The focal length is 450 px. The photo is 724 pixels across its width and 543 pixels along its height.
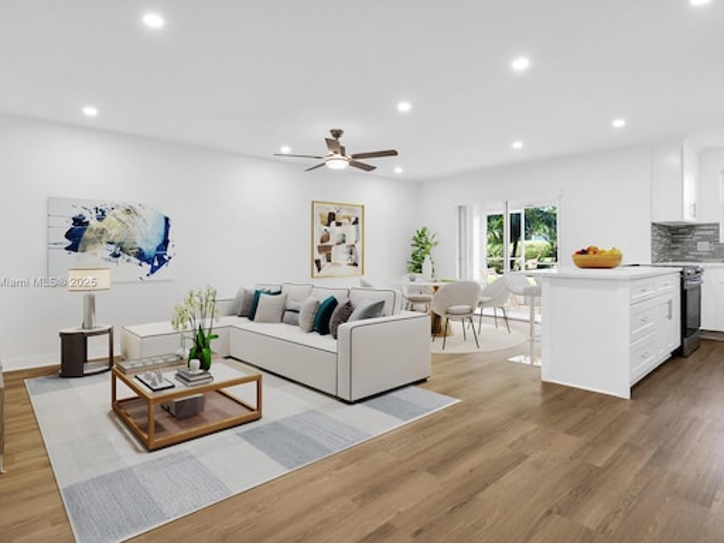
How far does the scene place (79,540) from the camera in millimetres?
1858

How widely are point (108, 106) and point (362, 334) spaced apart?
3.38 metres

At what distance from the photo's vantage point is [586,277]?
3761 mm

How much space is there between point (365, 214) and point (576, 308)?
15.7 ft

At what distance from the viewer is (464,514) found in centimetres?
203

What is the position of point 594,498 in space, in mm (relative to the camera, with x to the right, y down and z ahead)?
(1124, 1097, 2134)

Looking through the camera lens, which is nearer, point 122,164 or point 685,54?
point 685,54

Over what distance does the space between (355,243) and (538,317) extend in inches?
135

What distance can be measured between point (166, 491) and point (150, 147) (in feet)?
15.1

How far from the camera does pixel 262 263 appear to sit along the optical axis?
6716 mm

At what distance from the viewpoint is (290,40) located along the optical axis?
3160mm

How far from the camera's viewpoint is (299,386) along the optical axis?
3.98 m

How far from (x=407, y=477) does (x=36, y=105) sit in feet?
15.8

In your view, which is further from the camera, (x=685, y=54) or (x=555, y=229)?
(x=555, y=229)

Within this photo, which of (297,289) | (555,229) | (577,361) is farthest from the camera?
(555,229)

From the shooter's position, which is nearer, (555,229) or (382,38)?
(382,38)

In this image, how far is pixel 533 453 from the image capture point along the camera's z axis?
2.63 metres

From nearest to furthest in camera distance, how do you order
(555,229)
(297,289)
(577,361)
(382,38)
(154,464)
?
(154,464)
(382,38)
(577,361)
(297,289)
(555,229)

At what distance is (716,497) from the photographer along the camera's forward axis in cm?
213

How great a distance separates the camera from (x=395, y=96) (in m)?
4.25

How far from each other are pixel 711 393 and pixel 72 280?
234 inches

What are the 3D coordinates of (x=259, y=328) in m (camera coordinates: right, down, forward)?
(-1.07, 0.60, 4.71)

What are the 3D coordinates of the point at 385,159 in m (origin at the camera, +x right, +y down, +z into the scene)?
(0.36, -1.72, 6.95)
